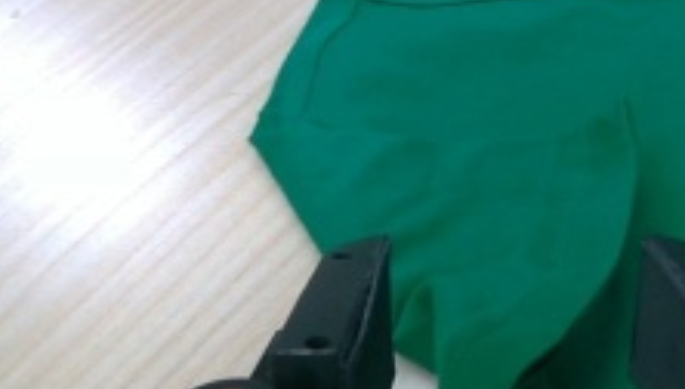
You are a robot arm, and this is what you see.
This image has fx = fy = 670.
Ranking the folded sleeve seen at (x=510, y=319) and point (x=94, y=91) by distance from the camera, which comes out farther?
(1) point (x=94, y=91)
(2) the folded sleeve seen at (x=510, y=319)
(1) point (x=94, y=91)
Which is at less depth: point (x=137, y=276) or point (x=87, y=54)?
(1) point (x=87, y=54)
(2) point (x=137, y=276)
(2) point (x=137, y=276)
I want to know how far point (x=294, y=368) is from the camera.
(1) 1.1 inches
(2) 0.7 inches
(3) 1.8 inches
(4) 2.9 inches
(4) 2.9 inches
Could you estimate how far point (x=381, y=118) is from the camera?
(1) 8.2 inches
(2) 13.4 inches
(1) 8.2 inches
Determine the distance from the folded sleeve seen at (x=510, y=319) to point (x=433, y=344).
0.8 inches
point (x=433, y=344) or point (x=121, y=279) nearer to camera
(1) point (x=433, y=344)
(2) point (x=121, y=279)
(1) point (x=433, y=344)
